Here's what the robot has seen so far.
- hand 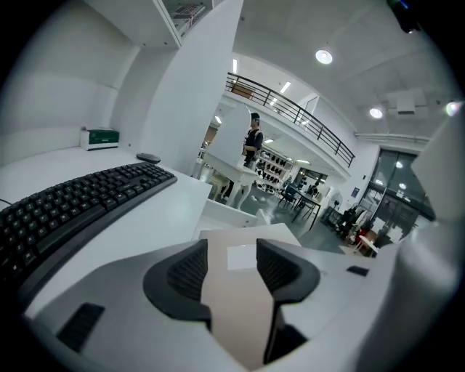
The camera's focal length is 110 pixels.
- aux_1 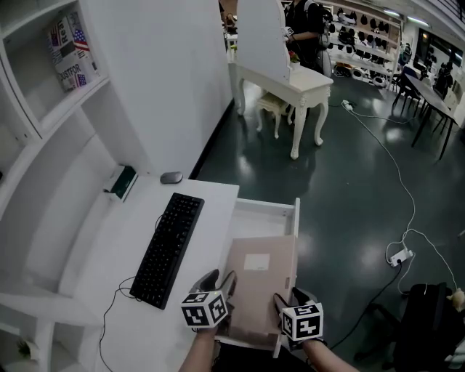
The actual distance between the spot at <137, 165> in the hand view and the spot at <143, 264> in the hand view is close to 33.9 centimetres.
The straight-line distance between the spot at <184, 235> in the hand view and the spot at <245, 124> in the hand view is 148.6 centimetres.
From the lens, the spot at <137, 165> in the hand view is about 26.6 centimetres away.
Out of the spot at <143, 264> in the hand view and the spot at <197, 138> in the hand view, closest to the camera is the spot at <143, 264> in the hand view.
